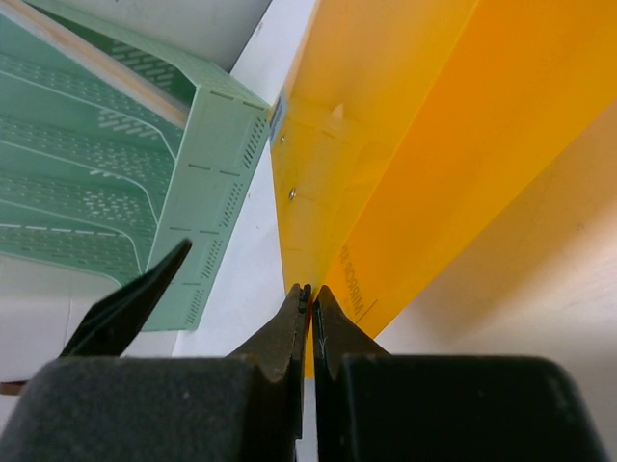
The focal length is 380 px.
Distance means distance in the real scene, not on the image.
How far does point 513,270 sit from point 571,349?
0.144 ft

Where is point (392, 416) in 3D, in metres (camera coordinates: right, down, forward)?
(0.007, 0.015, 0.031)

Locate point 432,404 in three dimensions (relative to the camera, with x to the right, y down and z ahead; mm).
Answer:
(10, 14, 32)

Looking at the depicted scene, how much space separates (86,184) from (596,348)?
653 millimetres

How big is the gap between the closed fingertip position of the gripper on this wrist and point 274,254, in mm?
242

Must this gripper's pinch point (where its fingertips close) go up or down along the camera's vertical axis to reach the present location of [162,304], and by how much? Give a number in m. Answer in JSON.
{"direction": "down", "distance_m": 0.068}

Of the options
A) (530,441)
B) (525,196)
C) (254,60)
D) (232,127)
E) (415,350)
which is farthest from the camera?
(254,60)

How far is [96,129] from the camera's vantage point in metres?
0.56

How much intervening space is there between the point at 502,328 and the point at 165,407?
203 mm

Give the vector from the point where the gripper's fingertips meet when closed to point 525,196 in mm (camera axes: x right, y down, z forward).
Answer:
(112, -42, 47)

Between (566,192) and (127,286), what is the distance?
25.3 centimetres

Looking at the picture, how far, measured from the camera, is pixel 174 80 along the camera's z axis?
55.0cm

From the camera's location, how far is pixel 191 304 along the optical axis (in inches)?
19.95

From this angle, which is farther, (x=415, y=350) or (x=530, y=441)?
(x=415, y=350)

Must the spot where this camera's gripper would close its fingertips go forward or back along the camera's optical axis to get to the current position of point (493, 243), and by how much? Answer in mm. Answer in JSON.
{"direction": "forward", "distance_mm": 58}

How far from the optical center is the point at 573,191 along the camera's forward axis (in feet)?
0.58

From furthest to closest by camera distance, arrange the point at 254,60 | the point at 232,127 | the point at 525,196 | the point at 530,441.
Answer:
the point at 254,60 > the point at 232,127 > the point at 525,196 > the point at 530,441

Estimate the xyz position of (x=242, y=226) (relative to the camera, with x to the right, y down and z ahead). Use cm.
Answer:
(-8.4, -0.8, 45.2)

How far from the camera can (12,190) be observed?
50.2 centimetres

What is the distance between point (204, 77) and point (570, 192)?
0.38 meters

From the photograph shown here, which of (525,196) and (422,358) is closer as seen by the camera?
(422,358)

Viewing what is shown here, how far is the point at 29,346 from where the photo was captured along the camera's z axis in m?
0.48

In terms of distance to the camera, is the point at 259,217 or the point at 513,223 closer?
the point at 513,223

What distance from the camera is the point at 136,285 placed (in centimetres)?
23.5

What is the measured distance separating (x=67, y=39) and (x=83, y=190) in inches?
12.18

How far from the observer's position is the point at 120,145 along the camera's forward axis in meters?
0.57

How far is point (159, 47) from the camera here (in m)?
0.48
